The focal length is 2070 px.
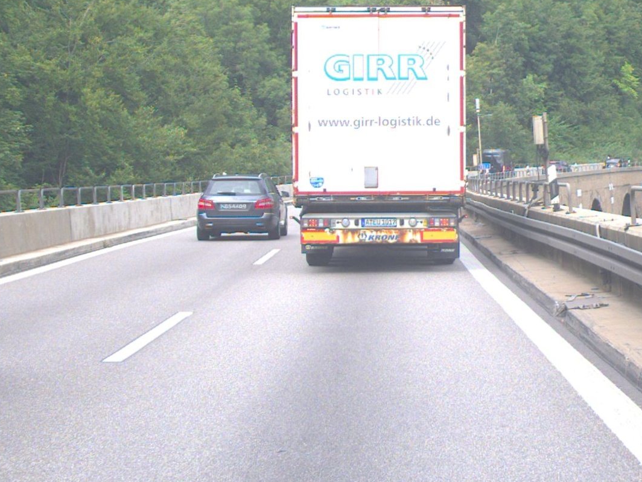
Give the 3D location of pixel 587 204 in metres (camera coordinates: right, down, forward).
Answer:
(3.62, -0.49, 27.98)

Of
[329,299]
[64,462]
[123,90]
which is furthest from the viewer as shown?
[123,90]

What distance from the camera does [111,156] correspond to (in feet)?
246

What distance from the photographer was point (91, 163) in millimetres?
77630

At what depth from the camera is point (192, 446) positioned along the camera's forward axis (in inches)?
471

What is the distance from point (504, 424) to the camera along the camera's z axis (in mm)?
12936

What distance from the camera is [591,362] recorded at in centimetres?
1699

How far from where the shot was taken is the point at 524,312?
75.4ft

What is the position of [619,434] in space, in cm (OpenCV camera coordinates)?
(177, 114, 1223)

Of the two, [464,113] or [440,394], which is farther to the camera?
[464,113]

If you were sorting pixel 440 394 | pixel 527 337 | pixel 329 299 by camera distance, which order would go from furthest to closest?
pixel 329 299 > pixel 527 337 > pixel 440 394

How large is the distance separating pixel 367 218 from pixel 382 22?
485 centimetres

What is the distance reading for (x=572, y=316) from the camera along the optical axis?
21.0 metres

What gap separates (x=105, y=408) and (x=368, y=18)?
53.4 ft

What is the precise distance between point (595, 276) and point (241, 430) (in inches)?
549

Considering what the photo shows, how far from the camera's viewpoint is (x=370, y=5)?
29442 mm

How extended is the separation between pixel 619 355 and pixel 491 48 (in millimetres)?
13295

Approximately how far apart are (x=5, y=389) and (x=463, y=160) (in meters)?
15.1

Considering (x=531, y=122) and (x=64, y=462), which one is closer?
(x=64, y=462)

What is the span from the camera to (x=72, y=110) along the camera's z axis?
74.3 m

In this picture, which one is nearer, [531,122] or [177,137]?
[531,122]

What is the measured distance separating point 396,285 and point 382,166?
1814mm

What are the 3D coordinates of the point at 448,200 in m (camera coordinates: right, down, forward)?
(1.82, -0.57, 29.56)
